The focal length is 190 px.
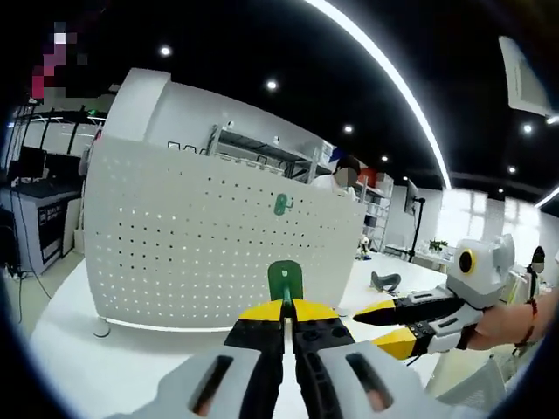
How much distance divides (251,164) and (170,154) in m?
2.078

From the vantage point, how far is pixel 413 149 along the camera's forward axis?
11.019ft

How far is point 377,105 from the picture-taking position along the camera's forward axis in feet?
7.833

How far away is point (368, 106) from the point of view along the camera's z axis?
2.512 metres

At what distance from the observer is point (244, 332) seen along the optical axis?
6.8 cm

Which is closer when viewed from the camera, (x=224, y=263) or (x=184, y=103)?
(x=224, y=263)

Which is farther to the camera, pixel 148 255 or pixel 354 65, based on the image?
pixel 354 65

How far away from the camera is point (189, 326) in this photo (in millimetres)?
313

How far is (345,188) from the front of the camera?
65.54 inches

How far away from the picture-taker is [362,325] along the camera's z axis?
1.539ft

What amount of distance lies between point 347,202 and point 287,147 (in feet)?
9.708

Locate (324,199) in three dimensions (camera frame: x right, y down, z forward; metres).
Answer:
(0.100, -0.035, 0.450)

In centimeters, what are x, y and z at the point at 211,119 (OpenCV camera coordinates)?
(-109.8, -143.7, 239.1)

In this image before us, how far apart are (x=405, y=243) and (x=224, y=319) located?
5207mm

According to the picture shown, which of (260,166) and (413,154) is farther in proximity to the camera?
(413,154)

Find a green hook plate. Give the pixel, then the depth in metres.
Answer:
(285, 281), 0.126 metres

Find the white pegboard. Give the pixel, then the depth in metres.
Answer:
(192, 244), 0.302 metres

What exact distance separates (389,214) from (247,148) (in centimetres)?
430.9

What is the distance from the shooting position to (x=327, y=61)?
174.9 centimetres
